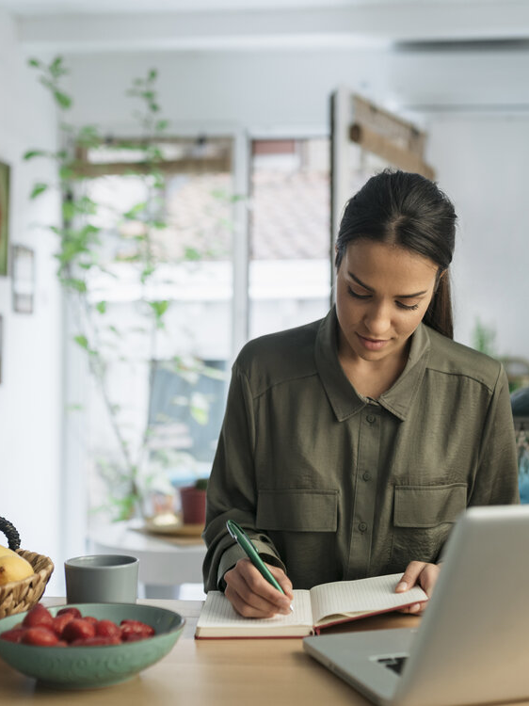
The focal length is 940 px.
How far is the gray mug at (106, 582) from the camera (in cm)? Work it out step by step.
Edges: (65, 579), (138, 578)
Real span ≈ 8.7 cm
Apparent span = √((138 − 65)² + (579 − 578)²) = 73 px
Distance = focal length × real span ÷ apparent span = 940 × 8.7 ÷ 73 = 112.0 cm
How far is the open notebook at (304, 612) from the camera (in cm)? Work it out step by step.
Edges: (198, 620), (428, 598)
Real span ≈ 29.0 cm
Apparent span = √((428 − 198)² + (620 − 598)²) = 231 px
Distance = focal length × real span ÷ apparent span = 940 × 29.0 ÷ 231 = 118.0 cm
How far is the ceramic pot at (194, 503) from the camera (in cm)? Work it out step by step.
Edges: (192, 485), (192, 525)
Real span ≈ 13.8 cm
Apparent span = 525 − 485 = 40 px
Distance = focal length × real span ÷ apparent span = 940 × 13.8 ÷ 40 = 324.3 cm
